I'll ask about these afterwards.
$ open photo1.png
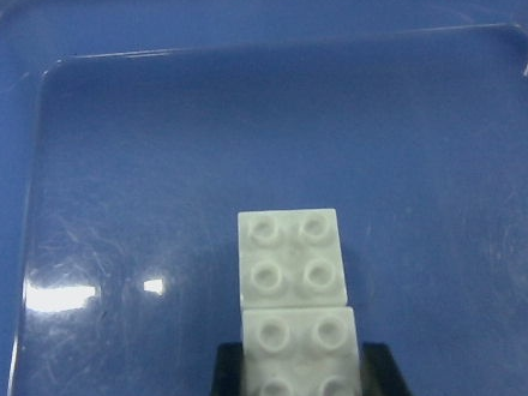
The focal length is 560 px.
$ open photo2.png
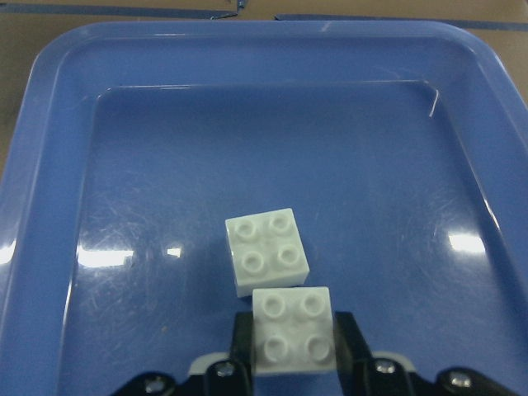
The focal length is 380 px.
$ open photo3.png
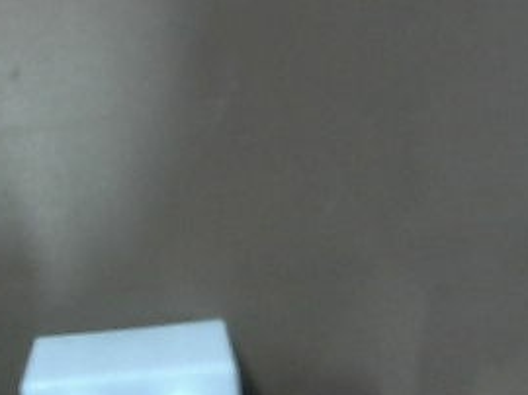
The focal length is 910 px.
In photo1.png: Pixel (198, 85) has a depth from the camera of 235 millimetres.
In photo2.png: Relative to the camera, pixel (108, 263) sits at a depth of 185 millimetres.
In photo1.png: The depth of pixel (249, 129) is 224 millimetres.
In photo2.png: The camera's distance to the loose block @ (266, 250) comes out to 172 millimetres.
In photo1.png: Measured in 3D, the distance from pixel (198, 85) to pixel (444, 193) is 109 millimetres.
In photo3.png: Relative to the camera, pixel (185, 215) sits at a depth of 159 millimetres.
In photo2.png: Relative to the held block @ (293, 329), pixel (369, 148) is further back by 76 millimetres.
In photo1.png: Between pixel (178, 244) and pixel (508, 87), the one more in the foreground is pixel (178, 244).
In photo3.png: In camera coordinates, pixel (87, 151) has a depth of 154 millimetres.
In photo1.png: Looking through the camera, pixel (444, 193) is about 211 millimetres away.
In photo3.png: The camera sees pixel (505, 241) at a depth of 167 millimetres.
